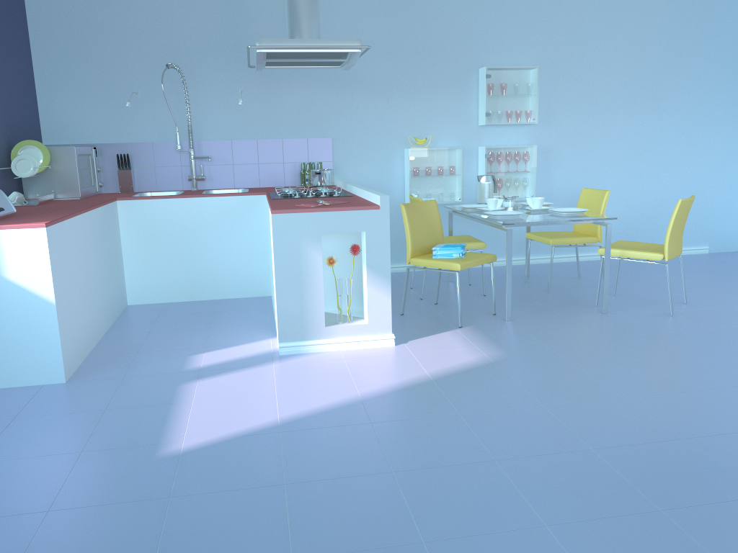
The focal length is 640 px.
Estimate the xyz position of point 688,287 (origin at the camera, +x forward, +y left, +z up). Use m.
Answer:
(4.56, -2.28, -0.08)

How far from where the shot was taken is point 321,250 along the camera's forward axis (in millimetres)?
3256

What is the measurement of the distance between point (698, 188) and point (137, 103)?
4818mm

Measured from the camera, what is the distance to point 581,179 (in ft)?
18.2

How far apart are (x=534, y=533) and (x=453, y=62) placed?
419 centimetres

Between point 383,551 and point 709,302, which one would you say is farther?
point 709,302

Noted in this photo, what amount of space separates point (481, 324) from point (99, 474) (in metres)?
2.30

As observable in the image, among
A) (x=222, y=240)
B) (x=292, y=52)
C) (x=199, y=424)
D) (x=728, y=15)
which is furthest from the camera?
(x=728, y=15)

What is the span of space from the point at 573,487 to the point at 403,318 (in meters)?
2.05

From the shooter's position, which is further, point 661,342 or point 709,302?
point 709,302

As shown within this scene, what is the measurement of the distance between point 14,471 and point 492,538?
1601 mm

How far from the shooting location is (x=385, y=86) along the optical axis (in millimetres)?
5090

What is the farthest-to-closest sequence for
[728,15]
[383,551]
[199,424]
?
1. [728,15]
2. [199,424]
3. [383,551]

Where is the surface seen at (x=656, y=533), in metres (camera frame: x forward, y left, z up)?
(1.73, -0.78, -0.70)

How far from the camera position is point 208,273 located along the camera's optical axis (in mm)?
4535

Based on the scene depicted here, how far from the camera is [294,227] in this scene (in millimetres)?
3209

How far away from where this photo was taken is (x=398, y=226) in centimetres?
533

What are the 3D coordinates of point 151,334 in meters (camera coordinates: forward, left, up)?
(3.75, 1.27, -0.34)

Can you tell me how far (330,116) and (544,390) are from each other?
3.09 m

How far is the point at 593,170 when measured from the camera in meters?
5.54

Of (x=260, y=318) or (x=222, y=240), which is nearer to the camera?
(x=260, y=318)

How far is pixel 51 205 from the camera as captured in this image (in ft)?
12.6

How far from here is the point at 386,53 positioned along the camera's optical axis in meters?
5.04
